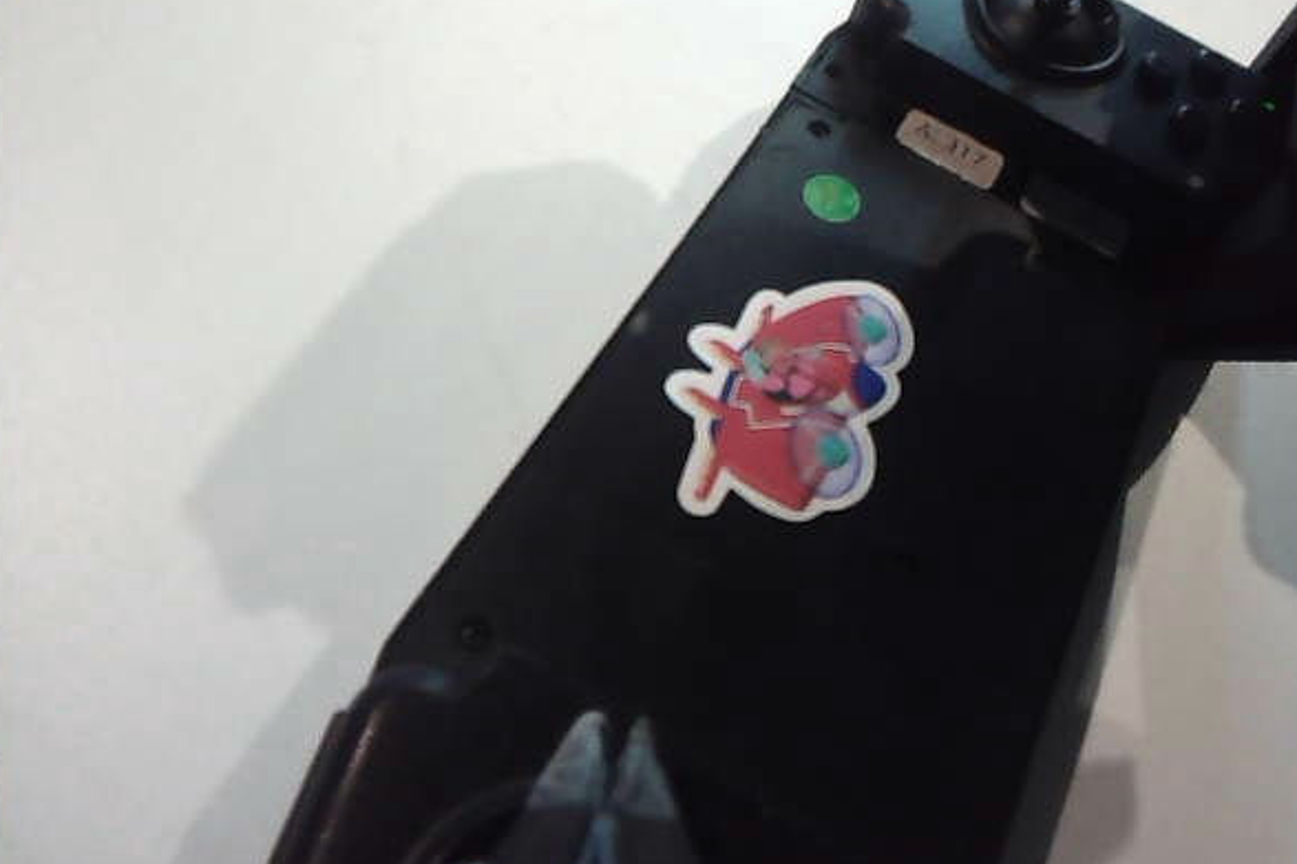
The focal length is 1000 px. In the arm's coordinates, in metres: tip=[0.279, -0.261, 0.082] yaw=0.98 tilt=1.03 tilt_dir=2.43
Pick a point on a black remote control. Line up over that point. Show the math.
Black remote control: pixel (803, 535)
Where the gripper would land: (557, 819)
Offset right in the image: about 0.028 m
Offset up in the image: about 0.036 m
Image right, in the arm's axes = (cos(yaw), sin(yaw)) = (cos(0.98), sin(0.98)) = (0.557, 0.830)
Image up, in the arm's axes = (-sin(yaw), cos(yaw)) = (-0.830, 0.557)
Move = offset right * image right + offset up * image up = 0.028 * (0.557, 0.830) + 0.036 * (-0.830, 0.557) = (-0.014, 0.043) m
Goal = tip + move = (0.279, -0.261) + (-0.014, 0.043) = (0.265, -0.218) m
Length of the move = sqrt((-0.014)^2 + 0.043^2) = 0.045 m
Lined up to begin with (within 0.02 m)? 0.045 >= 0.02, so no
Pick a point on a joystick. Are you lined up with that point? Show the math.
Joystick: pixel (1041, 16)
Where the gripper would land: (557, 819)
Offset right in the image: about 0.071 m
Offset up in the image: about 0.134 m
Image right, in the arm's axes = (cos(yaw), sin(yaw)) = (cos(0.98), sin(0.98)) = (0.557, 0.830)
Image up, in the arm's axes = (-sin(yaw), cos(yaw)) = (-0.830, 0.557)
Move = offset right * image right + offset up * image up = 0.071 * (0.557, 0.830) + 0.134 * (-0.830, 0.557) = (-0.072, 0.134) m
Goal = tip + move = (0.279, -0.261) + (-0.072, 0.134) = (0.207, -0.127) m
Length of the move = sqrt((-0.072)^2 + 0.134^2) = 0.152 m
Lined up (within 0.02 m)? 0.152 >= 0.02, so no
